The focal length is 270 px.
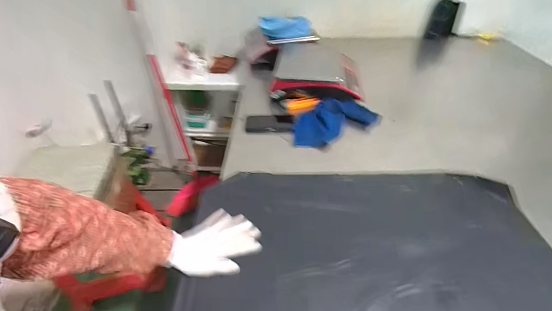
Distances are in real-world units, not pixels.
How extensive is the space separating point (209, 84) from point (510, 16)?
4.091 ft

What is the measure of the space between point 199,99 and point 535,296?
1.279m

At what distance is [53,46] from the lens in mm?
1102

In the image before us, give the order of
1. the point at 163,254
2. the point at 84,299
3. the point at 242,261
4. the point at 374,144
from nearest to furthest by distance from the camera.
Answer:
1. the point at 163,254
2. the point at 242,261
3. the point at 374,144
4. the point at 84,299

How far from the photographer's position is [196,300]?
1.540 feet

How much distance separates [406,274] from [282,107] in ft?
1.925

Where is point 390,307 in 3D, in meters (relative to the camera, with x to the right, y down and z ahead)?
(0.196, 0.260, 0.460)

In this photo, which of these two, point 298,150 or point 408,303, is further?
point 298,150

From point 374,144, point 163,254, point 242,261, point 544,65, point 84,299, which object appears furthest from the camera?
point 544,65

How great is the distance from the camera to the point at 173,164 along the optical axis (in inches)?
62.16

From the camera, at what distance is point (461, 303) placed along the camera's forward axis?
1.531 ft

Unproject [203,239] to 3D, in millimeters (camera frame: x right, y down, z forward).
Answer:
(-145, 166, 534)

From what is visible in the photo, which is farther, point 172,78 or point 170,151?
point 170,151

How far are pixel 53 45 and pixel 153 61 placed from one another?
38.7cm

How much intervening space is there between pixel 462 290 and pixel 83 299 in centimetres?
128.3

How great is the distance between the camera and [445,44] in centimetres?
112.4

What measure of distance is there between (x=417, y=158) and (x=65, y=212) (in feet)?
2.533

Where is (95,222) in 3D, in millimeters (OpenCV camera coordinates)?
(-249, 92, 371)

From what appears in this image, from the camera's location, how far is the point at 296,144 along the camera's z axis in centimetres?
78.2

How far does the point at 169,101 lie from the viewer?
129.3 cm

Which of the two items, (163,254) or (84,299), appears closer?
(163,254)

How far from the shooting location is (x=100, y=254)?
1.254ft

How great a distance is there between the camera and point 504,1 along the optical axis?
3.376ft
